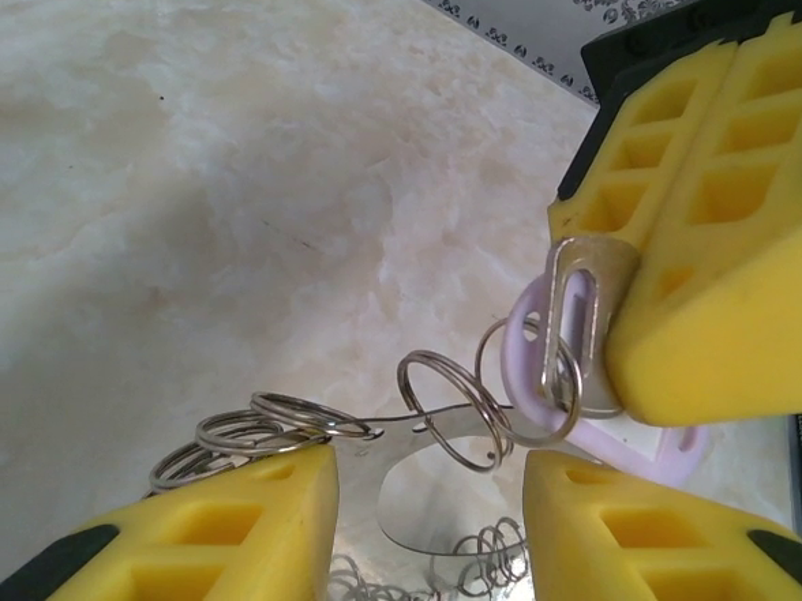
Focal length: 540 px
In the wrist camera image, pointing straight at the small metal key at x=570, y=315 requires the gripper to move up.
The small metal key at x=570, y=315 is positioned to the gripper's right.
